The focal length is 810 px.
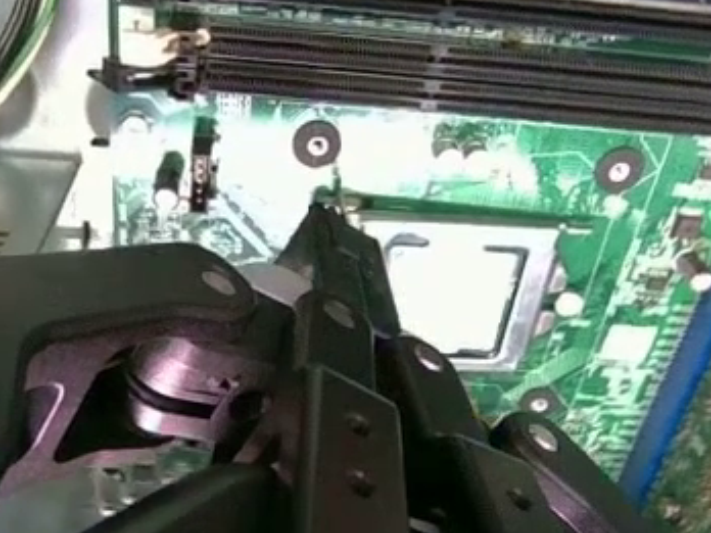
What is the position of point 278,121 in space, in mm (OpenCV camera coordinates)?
(-18, -34, 194)

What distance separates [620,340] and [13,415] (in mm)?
195

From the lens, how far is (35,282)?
0.092 m

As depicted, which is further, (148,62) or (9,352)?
(148,62)

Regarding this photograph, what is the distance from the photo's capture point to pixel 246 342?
116 millimetres

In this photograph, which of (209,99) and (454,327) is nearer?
(209,99)

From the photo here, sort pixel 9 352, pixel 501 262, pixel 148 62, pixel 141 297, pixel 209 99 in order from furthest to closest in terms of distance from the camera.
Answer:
pixel 501 262 → pixel 209 99 → pixel 148 62 → pixel 141 297 → pixel 9 352

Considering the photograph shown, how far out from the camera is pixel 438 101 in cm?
19.0

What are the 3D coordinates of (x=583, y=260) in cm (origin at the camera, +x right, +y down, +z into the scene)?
(6.0, -0.1, 22.2)

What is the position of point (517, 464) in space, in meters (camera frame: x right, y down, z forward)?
(0.021, 0.026, 0.106)

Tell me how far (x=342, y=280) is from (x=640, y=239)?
0.110 m

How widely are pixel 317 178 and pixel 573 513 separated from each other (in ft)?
0.368

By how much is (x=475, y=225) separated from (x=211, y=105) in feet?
0.236

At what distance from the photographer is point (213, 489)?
0.273 ft

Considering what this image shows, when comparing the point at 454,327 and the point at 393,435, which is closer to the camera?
the point at 393,435

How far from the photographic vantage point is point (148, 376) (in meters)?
0.111

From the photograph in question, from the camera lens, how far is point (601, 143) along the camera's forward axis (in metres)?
0.205

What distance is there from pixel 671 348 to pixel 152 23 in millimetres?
168

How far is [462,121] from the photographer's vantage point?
198 mm

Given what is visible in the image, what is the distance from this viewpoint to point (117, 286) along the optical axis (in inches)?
3.95

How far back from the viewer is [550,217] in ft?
0.702

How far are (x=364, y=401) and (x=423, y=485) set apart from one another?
0.015 m

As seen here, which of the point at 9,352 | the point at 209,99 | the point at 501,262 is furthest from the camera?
the point at 501,262
